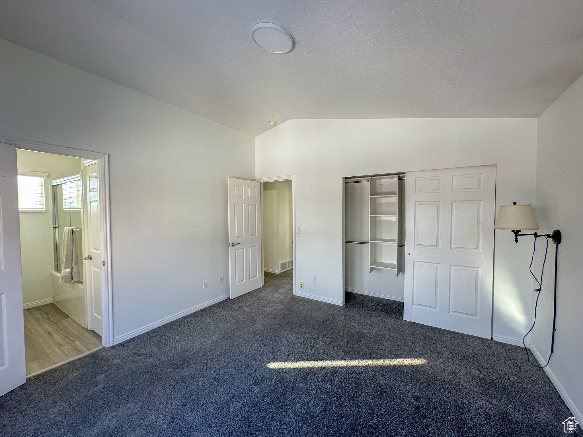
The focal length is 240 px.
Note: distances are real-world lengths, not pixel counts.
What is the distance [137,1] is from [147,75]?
1.05 meters

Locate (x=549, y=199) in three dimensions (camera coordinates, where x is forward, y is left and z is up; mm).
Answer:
(2203, -2350, 178)

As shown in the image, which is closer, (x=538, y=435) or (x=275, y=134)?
(x=538, y=435)

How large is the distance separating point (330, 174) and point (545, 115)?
7.69 ft

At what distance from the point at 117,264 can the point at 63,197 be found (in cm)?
176

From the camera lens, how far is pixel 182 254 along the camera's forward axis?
3352mm

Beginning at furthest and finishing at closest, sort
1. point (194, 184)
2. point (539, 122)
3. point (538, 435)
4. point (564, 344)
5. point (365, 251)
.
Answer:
point (365, 251) > point (194, 184) > point (539, 122) > point (564, 344) > point (538, 435)

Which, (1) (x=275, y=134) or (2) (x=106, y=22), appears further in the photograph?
(1) (x=275, y=134)

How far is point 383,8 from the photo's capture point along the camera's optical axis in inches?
53.6

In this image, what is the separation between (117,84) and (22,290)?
2.21m

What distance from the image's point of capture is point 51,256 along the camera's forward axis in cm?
376

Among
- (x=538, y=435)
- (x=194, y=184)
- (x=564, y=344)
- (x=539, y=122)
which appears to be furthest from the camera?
(x=194, y=184)

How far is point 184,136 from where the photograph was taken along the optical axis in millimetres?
3365

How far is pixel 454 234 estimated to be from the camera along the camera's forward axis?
2.92 meters

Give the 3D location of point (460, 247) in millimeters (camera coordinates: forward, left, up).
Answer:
(2887, -2019, -341)

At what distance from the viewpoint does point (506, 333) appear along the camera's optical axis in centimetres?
268

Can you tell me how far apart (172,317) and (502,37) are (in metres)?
4.11

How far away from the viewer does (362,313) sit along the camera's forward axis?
11.4 ft

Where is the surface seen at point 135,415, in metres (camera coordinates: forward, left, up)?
(1.78, 1.14, -1.45)

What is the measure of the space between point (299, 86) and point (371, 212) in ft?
6.93

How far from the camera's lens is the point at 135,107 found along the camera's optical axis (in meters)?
2.82

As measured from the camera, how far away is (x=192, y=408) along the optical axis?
6.01 ft
